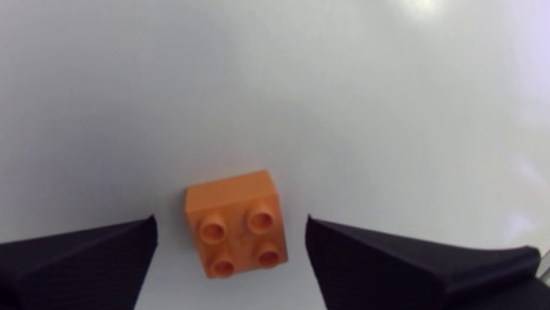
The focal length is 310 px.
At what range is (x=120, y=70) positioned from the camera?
95 millimetres

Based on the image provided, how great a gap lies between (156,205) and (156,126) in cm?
3.2

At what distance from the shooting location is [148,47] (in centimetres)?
9.4

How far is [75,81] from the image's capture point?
92 mm

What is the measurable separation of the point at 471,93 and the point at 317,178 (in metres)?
0.090

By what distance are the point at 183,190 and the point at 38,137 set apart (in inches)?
2.47

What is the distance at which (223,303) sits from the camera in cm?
13.7

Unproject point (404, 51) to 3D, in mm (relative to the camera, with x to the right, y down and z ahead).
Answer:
(54, -41, 114)

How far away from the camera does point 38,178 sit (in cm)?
9.9

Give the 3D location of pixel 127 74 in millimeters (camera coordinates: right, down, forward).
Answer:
(-50, -28, 96)

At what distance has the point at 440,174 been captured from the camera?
139 mm

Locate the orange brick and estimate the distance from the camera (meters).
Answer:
(236, 223), 0.102 meters

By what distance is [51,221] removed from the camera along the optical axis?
0.106 m

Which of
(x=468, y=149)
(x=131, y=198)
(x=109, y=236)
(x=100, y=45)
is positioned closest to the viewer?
(x=109, y=236)

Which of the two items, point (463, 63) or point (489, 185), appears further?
point (489, 185)

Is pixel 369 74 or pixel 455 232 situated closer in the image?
pixel 369 74

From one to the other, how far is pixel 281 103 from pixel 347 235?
54 mm

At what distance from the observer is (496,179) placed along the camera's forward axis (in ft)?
0.501
